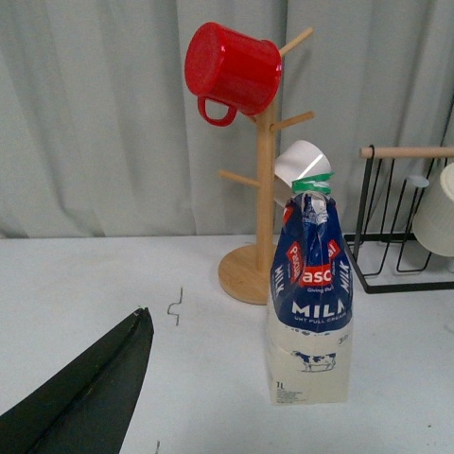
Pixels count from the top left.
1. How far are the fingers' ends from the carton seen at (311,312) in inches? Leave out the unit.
7.1
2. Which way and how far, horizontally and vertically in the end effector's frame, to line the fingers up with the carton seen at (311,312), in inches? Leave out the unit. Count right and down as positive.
[1.0, 4.7]
